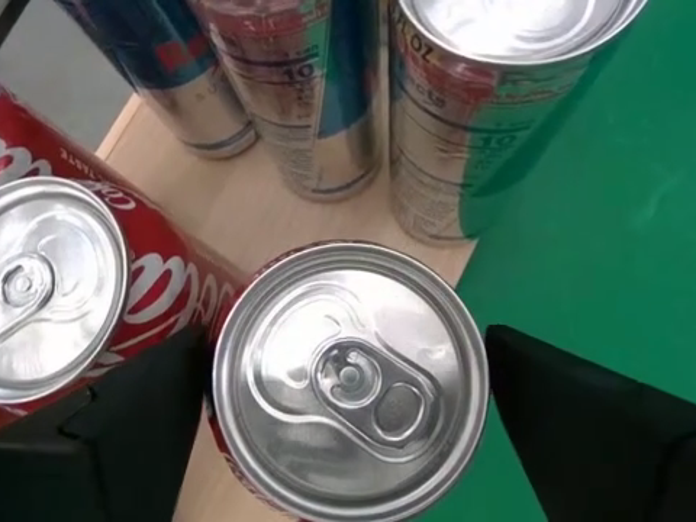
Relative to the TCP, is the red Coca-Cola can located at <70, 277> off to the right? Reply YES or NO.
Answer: NO.
